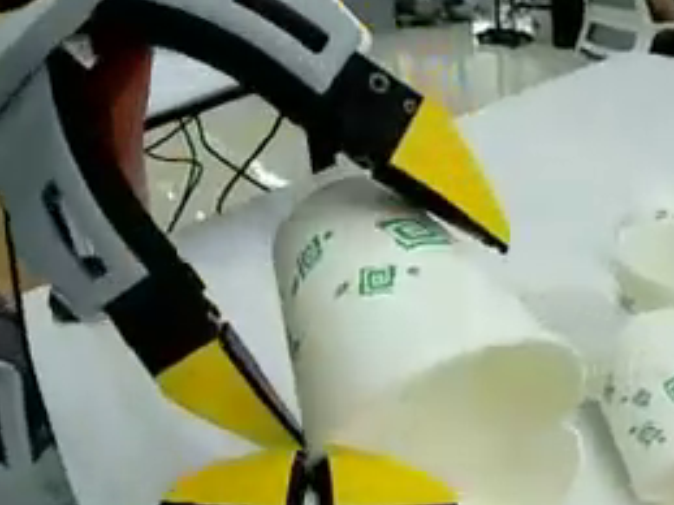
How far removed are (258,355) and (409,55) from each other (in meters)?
3.871

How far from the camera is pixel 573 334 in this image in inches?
14.11

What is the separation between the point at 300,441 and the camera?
0.492ft

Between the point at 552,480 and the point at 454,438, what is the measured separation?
0.032 metres

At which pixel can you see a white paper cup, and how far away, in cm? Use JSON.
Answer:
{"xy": [420, 339], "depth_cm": 10.7}

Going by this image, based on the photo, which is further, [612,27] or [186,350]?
[612,27]

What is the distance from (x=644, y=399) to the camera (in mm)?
236

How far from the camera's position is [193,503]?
84mm

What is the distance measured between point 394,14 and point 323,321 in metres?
5.097

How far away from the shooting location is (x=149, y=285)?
131 millimetres

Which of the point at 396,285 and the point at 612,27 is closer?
the point at 396,285

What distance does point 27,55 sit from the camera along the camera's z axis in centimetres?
10.0

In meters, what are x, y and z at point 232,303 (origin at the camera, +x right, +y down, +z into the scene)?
(-0.084, 0.042, 0.438)

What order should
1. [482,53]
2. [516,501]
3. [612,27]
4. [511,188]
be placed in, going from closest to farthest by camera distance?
[516,501] < [511,188] < [612,27] < [482,53]

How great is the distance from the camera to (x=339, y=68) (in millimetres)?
134

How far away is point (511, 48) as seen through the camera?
151.09 inches

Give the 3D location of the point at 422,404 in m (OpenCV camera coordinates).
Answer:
(0.017, 0.030, 0.105)

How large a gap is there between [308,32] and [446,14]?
5198mm
